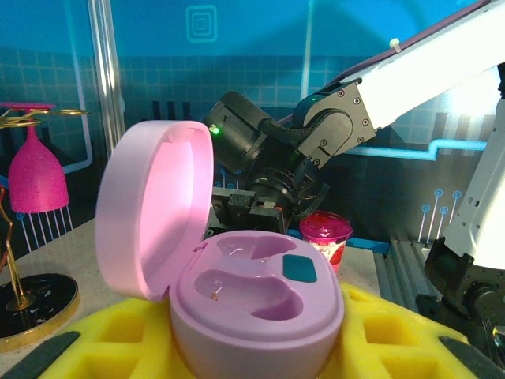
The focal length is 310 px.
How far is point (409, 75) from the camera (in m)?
0.28
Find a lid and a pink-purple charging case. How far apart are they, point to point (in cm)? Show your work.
Lid: at (155, 193), depth ~ 8.2 cm
Pink-purple charging case: at (255, 295), depth ~ 7.3 cm
Gap across the image ~ 3.6 cm
Depth gap = 8.2 - 7.3 = 0.9 cm
Distance = sqrt(gap across the image**2 + depth gap**2) = sqrt(3.6**2 + 0.9**2) = 3.7 cm
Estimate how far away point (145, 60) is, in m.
0.76
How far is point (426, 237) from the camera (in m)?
0.70
